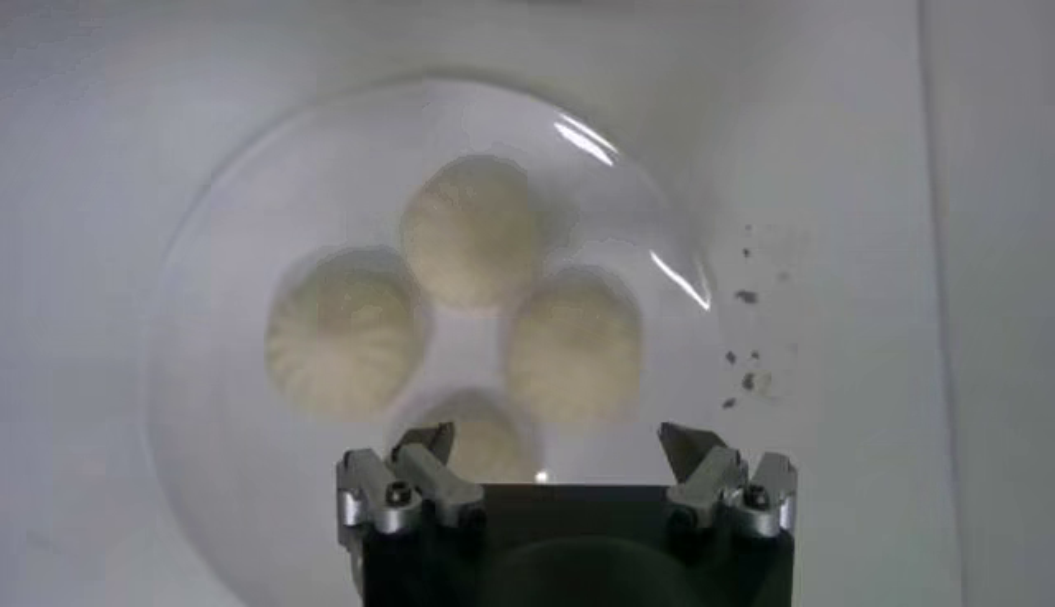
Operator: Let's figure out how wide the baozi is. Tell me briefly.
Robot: About 0.077 m, judging by the image.
